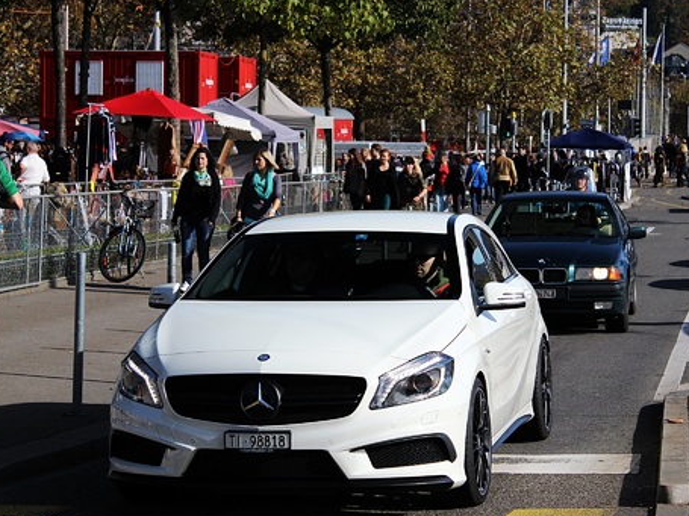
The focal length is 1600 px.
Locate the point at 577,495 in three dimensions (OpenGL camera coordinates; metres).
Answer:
(1.31, -1.33, -8.93)

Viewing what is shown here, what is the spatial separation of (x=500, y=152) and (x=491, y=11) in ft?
51.6

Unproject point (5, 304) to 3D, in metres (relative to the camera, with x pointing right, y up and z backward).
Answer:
(-3.96, -0.55, -18.67)

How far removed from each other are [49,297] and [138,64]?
25023 mm

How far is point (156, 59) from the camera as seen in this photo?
144ft

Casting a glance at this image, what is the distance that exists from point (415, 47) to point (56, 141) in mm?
41190

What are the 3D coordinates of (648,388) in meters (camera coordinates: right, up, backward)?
(2.56, -1.10, -13.40)

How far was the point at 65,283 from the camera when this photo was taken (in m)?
21.3

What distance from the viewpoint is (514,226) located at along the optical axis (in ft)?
61.2

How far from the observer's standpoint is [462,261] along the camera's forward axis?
9.45m

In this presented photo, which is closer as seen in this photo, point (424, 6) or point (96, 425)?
point (96, 425)

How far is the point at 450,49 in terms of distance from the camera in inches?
2448

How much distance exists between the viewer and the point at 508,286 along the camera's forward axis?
9293 millimetres

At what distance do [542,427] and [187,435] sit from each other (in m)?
3.49

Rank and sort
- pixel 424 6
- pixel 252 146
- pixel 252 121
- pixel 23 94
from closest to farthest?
pixel 252 121, pixel 252 146, pixel 424 6, pixel 23 94

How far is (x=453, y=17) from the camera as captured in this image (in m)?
55.6

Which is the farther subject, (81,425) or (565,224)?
(565,224)

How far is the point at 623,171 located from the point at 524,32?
6221mm

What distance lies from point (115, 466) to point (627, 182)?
168 feet

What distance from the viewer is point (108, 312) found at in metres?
18.6

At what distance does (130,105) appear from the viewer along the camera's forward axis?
29742 mm

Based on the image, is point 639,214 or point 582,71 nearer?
point 639,214

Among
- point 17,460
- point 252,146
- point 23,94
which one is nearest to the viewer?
point 17,460
